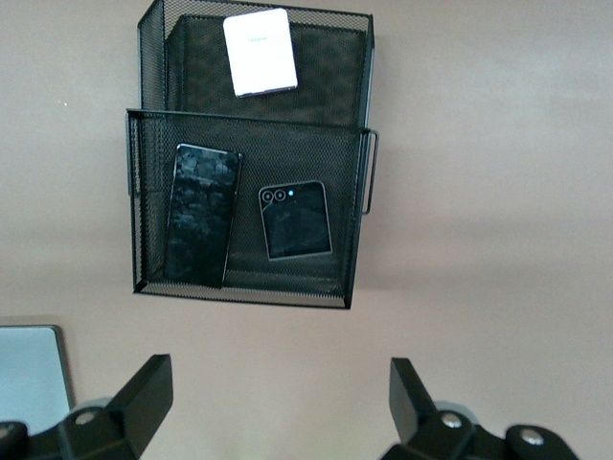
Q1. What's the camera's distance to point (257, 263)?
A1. 551 millimeters

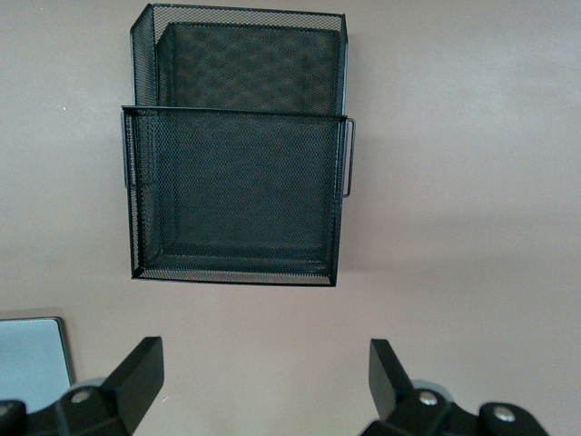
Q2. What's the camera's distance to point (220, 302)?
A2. 585 millimeters

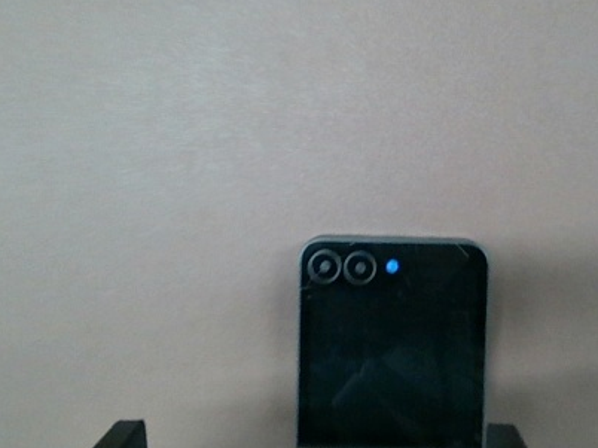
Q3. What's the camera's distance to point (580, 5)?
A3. 212 millimeters

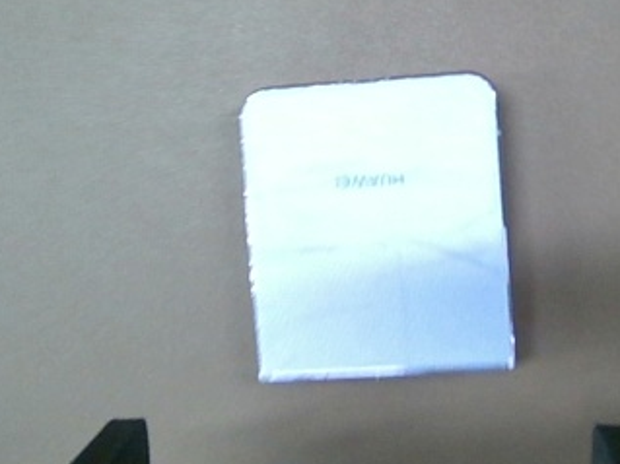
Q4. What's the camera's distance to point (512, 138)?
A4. 223 millimeters

